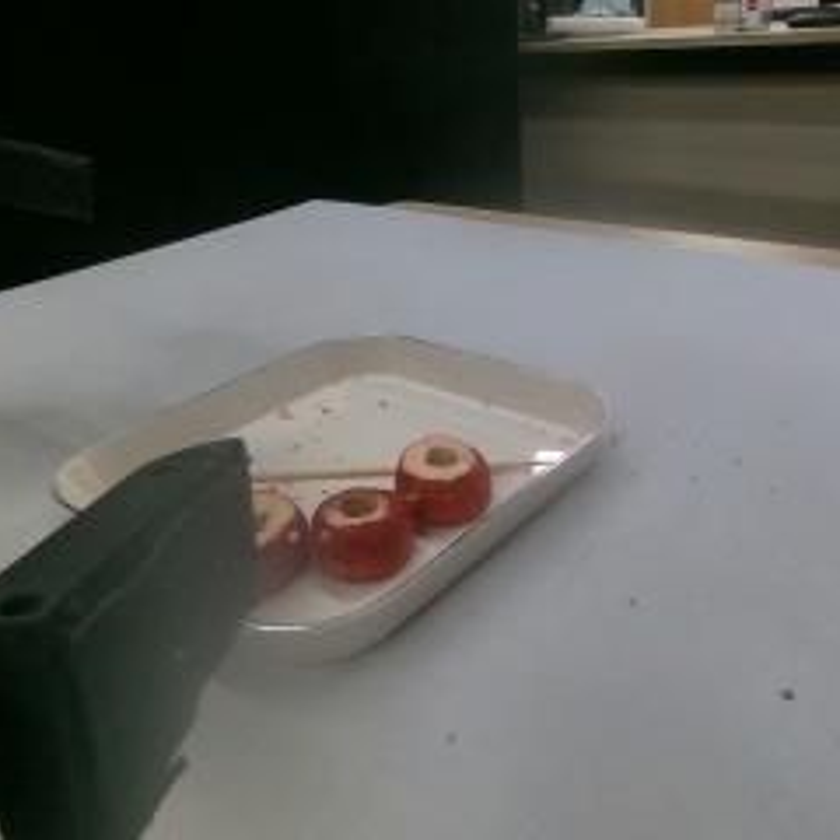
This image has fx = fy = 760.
Jaw opening for the round red fruit at (365, 526) in meters? Return JSON. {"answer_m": 0.028}
How long would a straight line from the round red fruit at (365, 526) to the white tray at (327, 411) be in meters? Return JSON. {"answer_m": 0.116}
